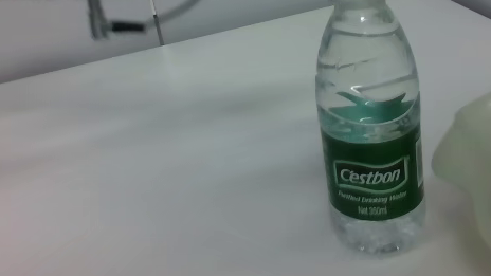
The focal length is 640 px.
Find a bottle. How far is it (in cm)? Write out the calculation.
Pixel: (367, 73)
Endpoints: (318, 107), (419, 100)
Apparent size = √((419 - 318)² + (107 - 100)²) = 101 px
Real size ≈ 5.7 cm
Distance from the camera = focal length × real size / apparent size = 640 × 5.7 / 101 = 36.1 cm
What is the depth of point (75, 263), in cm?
42.3
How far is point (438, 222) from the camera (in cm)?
41.2
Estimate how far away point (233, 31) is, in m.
0.785
